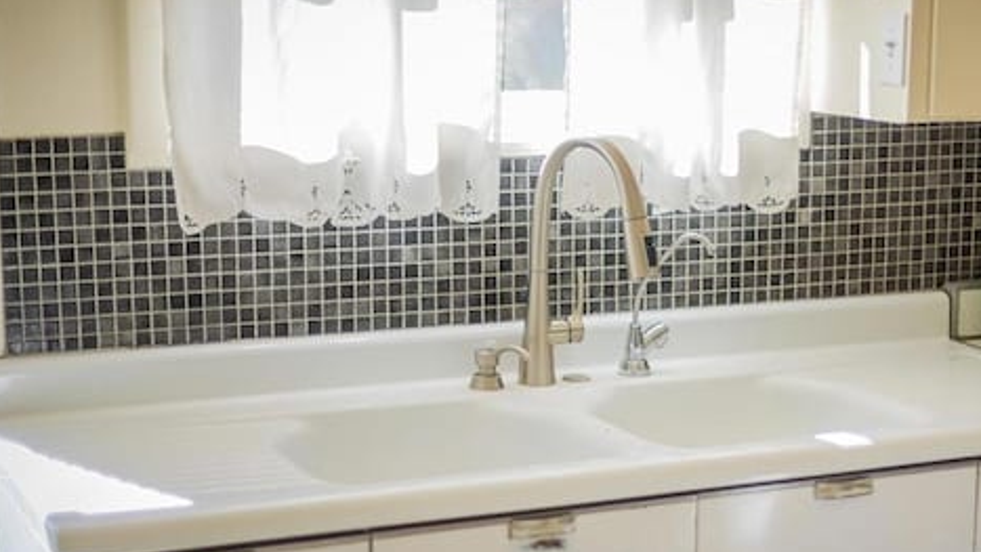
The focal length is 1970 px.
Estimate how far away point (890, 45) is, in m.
3.328
